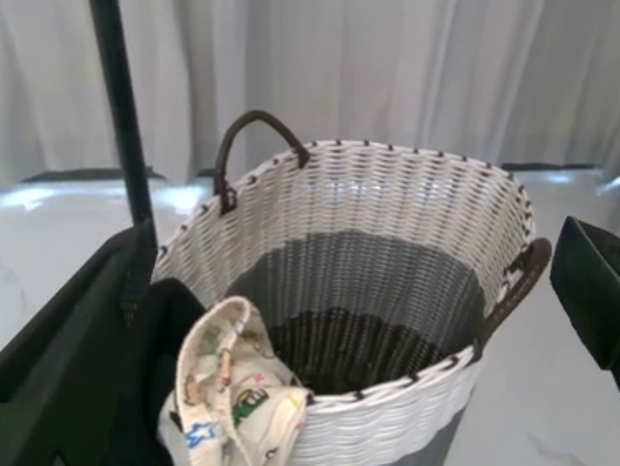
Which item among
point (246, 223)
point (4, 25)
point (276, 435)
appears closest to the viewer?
point (276, 435)

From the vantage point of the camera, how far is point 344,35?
1221mm

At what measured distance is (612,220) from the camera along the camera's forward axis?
4.314 ft

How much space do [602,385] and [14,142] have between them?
134.8 centimetres

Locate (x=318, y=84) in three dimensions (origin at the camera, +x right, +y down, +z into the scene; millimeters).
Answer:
(20, -350, 1279)

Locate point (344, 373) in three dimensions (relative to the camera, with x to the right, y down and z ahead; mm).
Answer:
(58, 234, 887)

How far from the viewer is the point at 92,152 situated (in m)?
1.30

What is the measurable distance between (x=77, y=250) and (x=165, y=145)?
0.32 meters

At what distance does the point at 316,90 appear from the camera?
1290 mm

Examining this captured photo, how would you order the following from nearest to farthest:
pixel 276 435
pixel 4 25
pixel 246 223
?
pixel 276 435 < pixel 246 223 < pixel 4 25

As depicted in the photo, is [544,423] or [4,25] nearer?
[544,423]

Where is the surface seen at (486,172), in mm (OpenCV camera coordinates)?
(231, -79, 704)

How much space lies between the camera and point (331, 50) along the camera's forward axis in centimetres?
123.8

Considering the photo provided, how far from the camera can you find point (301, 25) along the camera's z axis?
1181 mm

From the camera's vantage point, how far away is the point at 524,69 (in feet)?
4.23

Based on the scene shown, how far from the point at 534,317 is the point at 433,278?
1.486ft

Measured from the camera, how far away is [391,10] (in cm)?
119.6

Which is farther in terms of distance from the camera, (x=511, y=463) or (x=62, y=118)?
(x=62, y=118)

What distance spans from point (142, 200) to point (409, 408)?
0.37 m

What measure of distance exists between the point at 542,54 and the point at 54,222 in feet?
3.94

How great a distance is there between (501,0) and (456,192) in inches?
26.28

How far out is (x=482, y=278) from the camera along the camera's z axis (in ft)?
2.39

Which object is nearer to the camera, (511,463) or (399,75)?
(511,463)
